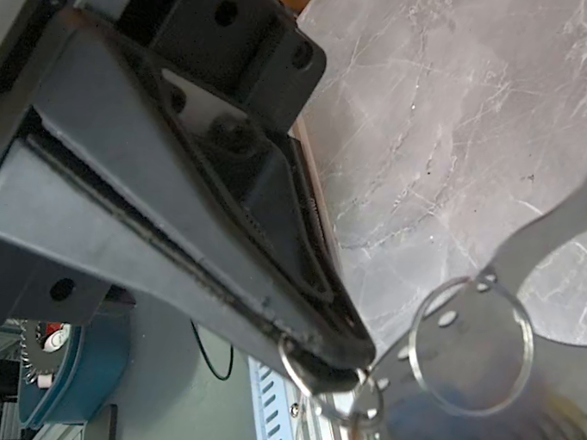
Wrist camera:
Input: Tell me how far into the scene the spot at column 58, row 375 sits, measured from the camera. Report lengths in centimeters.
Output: 69.6
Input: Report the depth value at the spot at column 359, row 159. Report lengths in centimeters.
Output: 47.3
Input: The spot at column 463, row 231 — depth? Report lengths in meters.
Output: 0.362
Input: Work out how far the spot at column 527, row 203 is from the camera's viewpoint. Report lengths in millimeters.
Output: 327
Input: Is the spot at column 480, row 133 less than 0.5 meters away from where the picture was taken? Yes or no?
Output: Yes.
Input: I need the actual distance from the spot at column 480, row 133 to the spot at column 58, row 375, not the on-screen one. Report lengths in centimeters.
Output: 54.2
